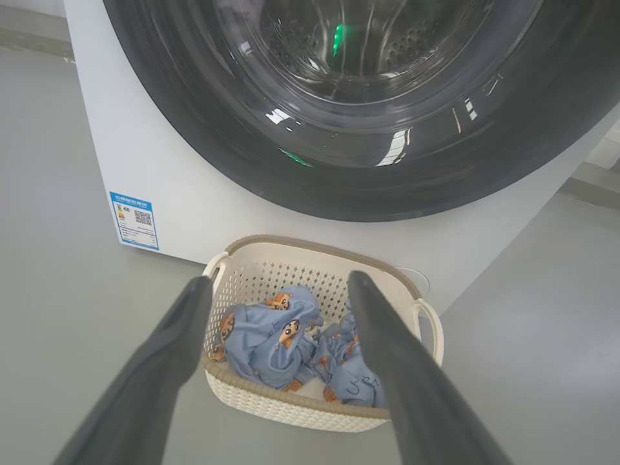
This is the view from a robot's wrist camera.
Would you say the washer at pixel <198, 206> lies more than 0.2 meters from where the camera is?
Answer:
yes
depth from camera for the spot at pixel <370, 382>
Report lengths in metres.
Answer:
roughly 0.400 meters
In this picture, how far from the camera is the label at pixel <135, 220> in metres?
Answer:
roughly 0.506 meters
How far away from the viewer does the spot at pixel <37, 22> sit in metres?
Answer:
roughly 1.145 meters
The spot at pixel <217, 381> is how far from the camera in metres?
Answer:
roughly 0.325 meters
